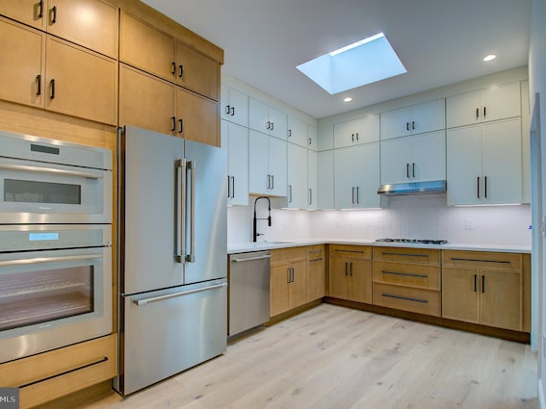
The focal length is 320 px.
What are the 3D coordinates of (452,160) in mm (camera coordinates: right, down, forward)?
(2159, -536, 3911)

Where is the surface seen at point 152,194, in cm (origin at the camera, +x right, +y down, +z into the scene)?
(-88, -7, 228)

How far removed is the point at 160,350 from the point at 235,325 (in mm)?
888

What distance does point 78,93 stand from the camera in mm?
1980

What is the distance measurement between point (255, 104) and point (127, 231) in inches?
95.8

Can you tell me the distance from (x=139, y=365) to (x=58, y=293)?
0.73 metres

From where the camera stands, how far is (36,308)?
183 centimetres

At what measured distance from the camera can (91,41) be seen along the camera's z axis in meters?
2.06

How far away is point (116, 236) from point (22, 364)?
0.86 m

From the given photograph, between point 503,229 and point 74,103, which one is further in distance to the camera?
point 503,229

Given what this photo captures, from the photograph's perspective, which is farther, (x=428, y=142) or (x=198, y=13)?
(x=428, y=142)

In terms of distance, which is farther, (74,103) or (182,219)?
(182,219)

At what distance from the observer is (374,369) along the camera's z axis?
2.59 m

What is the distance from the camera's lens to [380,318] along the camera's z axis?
3.94 meters

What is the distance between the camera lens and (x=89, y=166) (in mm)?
2012

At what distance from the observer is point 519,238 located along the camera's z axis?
12.3 feet

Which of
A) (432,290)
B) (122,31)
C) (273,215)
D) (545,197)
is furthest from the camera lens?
(273,215)

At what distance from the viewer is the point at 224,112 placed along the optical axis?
3.51 meters

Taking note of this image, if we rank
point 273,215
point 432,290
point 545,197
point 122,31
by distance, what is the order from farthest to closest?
point 273,215 → point 432,290 → point 122,31 → point 545,197

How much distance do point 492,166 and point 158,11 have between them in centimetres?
373

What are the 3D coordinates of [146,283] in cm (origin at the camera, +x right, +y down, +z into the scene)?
(-90, 56, 223)

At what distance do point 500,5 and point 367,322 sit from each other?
3217 mm

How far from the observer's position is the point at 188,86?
2690mm
